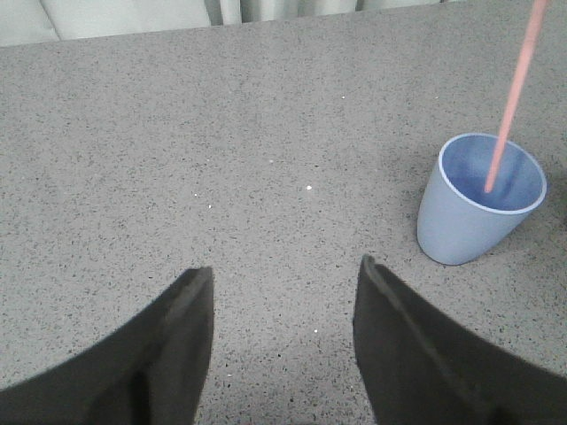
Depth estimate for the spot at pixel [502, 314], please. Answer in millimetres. 370 mm
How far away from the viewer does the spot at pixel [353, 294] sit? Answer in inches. 14.8 in
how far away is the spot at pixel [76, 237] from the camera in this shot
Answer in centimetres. 40.0 cm
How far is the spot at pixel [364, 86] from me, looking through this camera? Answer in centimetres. 54.3 cm
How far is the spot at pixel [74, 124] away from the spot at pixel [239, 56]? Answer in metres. 0.219 m
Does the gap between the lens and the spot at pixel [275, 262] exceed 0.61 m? No
